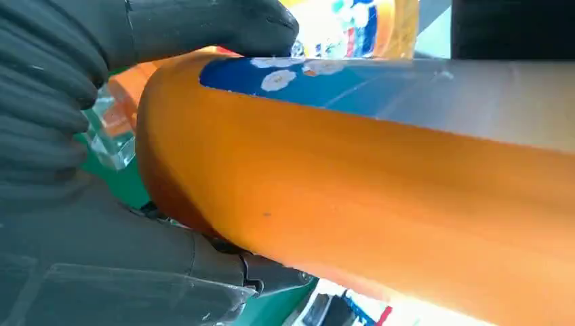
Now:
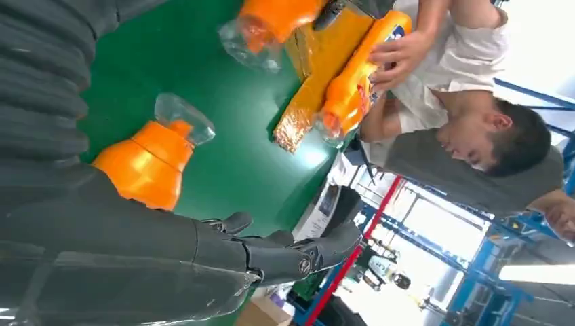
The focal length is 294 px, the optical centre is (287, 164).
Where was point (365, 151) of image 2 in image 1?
hidden
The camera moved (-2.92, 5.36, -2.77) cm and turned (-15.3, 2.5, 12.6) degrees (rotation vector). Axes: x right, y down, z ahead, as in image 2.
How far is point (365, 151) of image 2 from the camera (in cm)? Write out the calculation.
In image 1: hidden, so can't triangulate
Depth: about 101.2 cm
